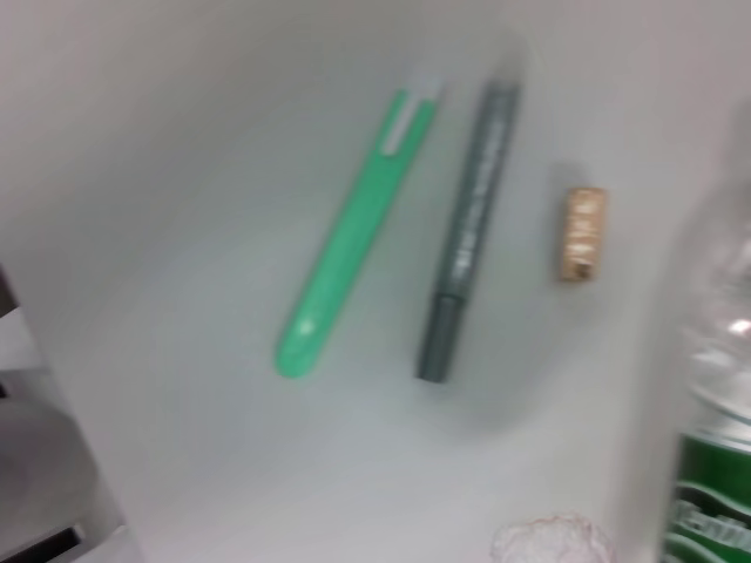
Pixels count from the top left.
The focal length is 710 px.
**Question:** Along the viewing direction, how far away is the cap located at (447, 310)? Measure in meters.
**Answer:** 0.263

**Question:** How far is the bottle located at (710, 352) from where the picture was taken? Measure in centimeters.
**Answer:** 25.3

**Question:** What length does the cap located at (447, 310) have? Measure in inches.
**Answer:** 1.3

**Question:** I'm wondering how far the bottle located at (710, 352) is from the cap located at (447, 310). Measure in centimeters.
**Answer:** 9.3

